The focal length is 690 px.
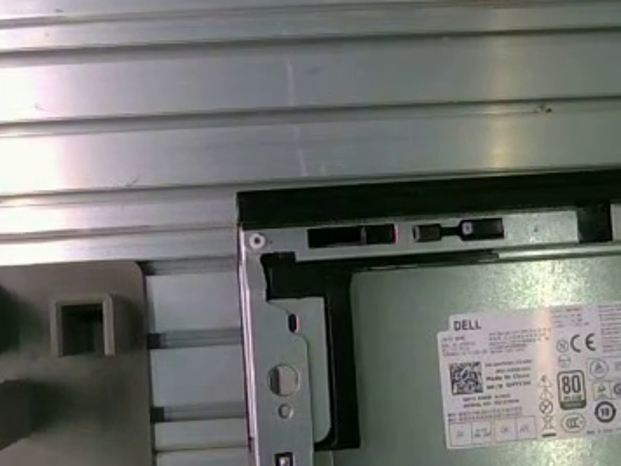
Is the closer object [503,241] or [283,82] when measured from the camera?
[503,241]

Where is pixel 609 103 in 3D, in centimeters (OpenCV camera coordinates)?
(16.7, -7.2, 40.6)

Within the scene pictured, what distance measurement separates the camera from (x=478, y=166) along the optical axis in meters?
0.394

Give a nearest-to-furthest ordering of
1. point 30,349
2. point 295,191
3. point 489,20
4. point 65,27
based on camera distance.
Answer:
1. point 295,191
2. point 30,349
3. point 65,27
4. point 489,20

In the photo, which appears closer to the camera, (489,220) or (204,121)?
(489,220)

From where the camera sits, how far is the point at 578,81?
0.406 m

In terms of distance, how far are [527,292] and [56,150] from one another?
0.261m

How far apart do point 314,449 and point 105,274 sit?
0.651 ft

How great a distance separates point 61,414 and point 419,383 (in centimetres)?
21.6

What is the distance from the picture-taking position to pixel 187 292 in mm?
369

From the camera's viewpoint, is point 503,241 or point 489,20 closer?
point 503,241

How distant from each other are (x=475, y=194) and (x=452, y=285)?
0.029 meters

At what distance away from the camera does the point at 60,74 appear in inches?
14.80

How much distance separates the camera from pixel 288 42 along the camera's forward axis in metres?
0.391

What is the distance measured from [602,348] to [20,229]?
28.9 cm

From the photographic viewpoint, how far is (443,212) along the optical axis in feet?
0.704

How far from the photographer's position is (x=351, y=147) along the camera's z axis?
1.272 ft

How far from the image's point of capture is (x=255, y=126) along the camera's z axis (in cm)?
38.4

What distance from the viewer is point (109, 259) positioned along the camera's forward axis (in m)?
0.366

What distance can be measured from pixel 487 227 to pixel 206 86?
0.216 metres

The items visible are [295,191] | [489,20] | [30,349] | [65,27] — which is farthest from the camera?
[489,20]

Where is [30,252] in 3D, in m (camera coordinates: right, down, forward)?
(-0.151, 0.010, 0.363)

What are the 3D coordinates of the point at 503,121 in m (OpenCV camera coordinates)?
(0.107, -0.061, 0.399)
